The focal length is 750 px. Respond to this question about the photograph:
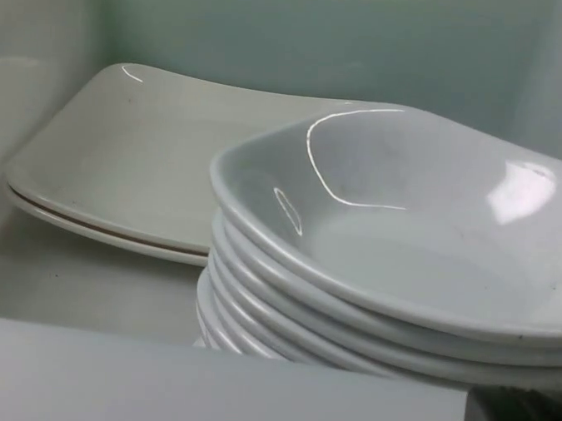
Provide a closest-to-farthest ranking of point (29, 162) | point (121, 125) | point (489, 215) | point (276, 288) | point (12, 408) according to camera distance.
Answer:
point (12, 408) < point (276, 288) < point (489, 215) < point (29, 162) < point (121, 125)

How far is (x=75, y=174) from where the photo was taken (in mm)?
472

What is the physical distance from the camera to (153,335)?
0.374 meters

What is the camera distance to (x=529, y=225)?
252 millimetres

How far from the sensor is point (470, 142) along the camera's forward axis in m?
0.271

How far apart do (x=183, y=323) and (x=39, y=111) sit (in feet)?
0.647

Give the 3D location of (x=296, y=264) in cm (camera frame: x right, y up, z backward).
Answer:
(0.4, -1.4, -19.3)

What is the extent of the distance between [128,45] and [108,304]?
0.286 metres

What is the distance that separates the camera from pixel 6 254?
415 mm

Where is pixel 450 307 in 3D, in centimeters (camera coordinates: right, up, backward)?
(4.9, -2.8, -22.2)

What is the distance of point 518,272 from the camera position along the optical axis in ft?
0.791

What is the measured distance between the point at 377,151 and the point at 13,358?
0.539 feet

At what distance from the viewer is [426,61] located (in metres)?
0.594

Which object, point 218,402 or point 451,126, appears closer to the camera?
point 218,402

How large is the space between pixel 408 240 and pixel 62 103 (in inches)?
13.99

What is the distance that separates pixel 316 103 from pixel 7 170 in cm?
26.0

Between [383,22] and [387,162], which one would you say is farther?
[383,22]

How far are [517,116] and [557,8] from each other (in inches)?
3.23

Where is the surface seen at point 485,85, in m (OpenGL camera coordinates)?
(0.158, 0.097, -0.600)

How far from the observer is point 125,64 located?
1.959 feet

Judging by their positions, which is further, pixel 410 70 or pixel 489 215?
pixel 410 70

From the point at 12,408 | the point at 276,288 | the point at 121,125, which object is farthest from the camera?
the point at 121,125

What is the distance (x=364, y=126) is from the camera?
272 mm
